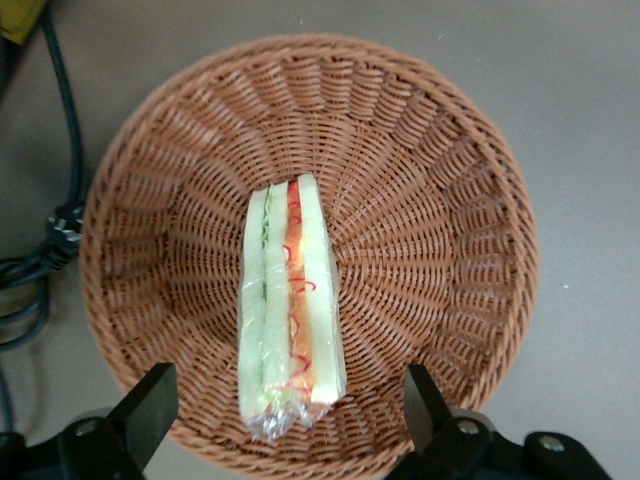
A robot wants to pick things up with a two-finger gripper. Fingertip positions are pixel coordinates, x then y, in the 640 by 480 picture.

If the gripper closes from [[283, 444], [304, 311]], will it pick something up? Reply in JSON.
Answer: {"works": false, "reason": "slips"}

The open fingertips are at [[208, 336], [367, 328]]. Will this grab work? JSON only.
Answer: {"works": true}

